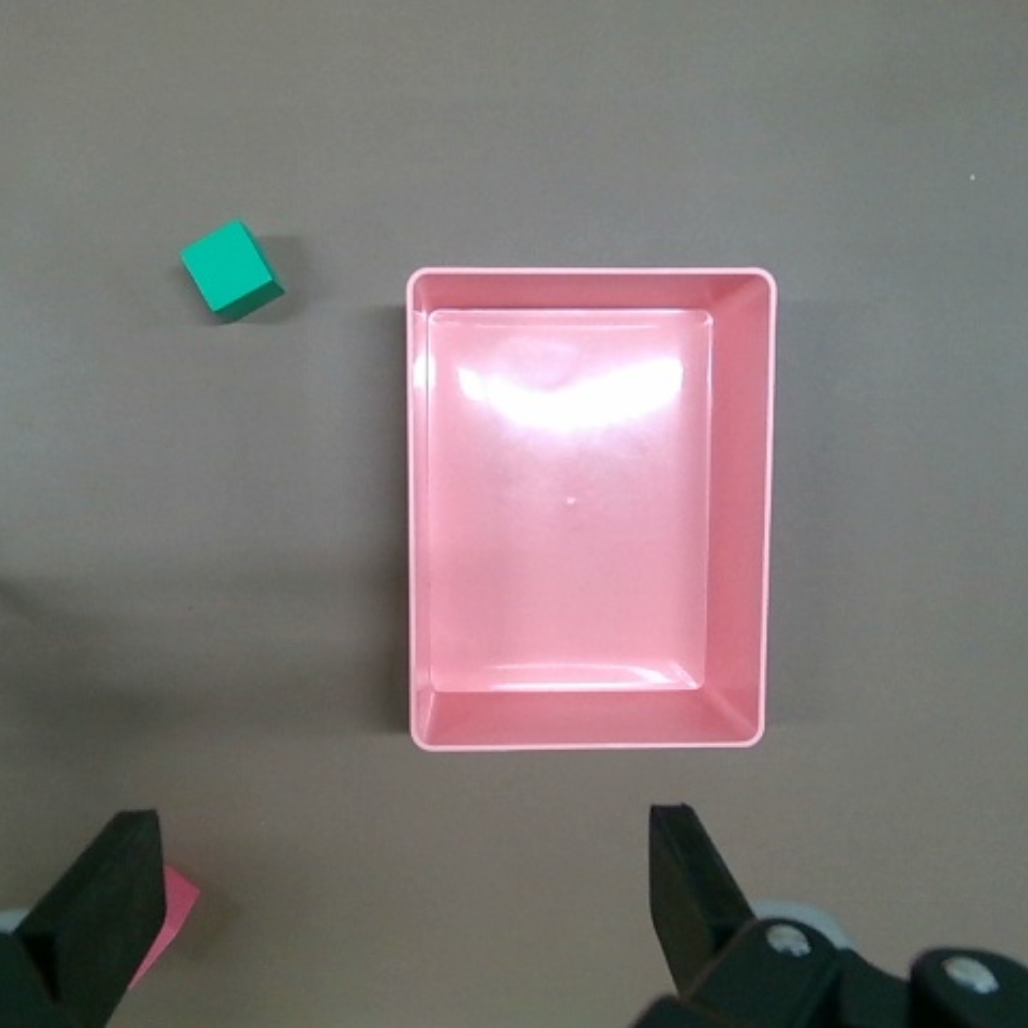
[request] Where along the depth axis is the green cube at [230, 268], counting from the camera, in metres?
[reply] roughly 0.582 metres
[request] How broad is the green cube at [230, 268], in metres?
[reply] roughly 0.051 metres
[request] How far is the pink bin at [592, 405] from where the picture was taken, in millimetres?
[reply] roughly 639 millimetres
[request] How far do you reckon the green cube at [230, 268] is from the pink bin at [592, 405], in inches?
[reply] roughly 11.2 inches
